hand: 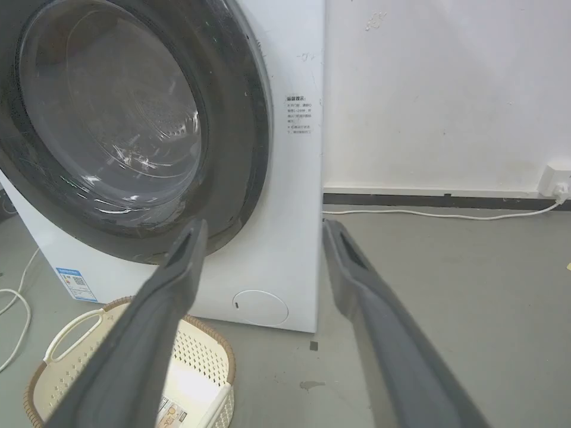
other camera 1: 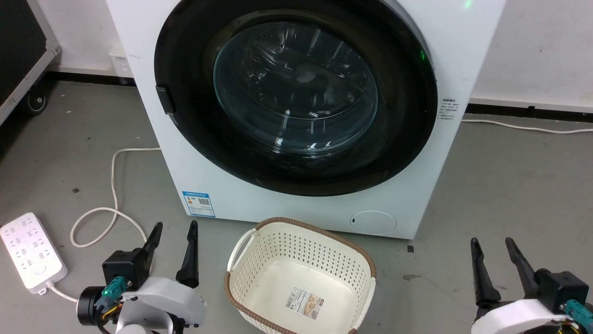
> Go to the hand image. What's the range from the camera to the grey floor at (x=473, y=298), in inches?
27.7 inches
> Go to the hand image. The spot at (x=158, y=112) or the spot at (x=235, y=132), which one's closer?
The spot at (x=235, y=132)
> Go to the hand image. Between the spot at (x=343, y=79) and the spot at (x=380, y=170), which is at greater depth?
The spot at (x=380, y=170)
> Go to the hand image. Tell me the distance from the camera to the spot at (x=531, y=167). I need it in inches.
35.5 inches
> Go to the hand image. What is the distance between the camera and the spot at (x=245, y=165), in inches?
13.7 inches
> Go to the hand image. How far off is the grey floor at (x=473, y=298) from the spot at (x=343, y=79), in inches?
25.4 inches
